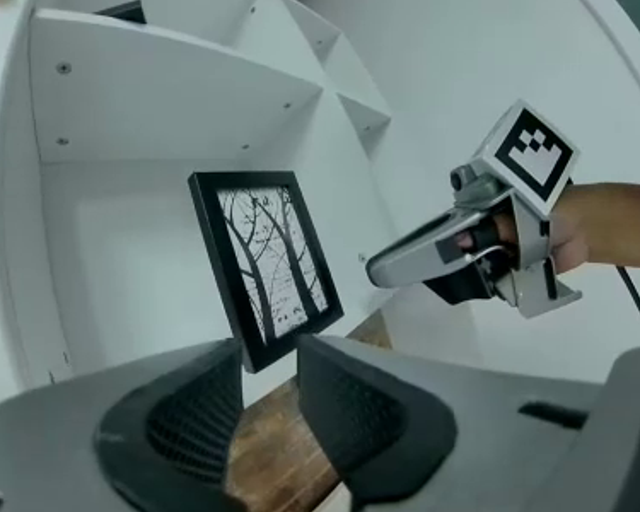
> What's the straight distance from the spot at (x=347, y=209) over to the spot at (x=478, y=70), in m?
Roughly 0.707m.
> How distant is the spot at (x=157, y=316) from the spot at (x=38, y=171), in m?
Roughly 0.264m.
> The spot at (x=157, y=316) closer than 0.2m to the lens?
No.
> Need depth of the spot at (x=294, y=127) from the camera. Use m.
Roughly 0.412m.
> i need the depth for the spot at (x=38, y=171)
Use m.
Roughly 0.199m.
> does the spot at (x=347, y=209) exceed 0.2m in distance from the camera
Yes.
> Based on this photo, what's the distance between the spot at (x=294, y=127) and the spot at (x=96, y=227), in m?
Roughly 0.359m.
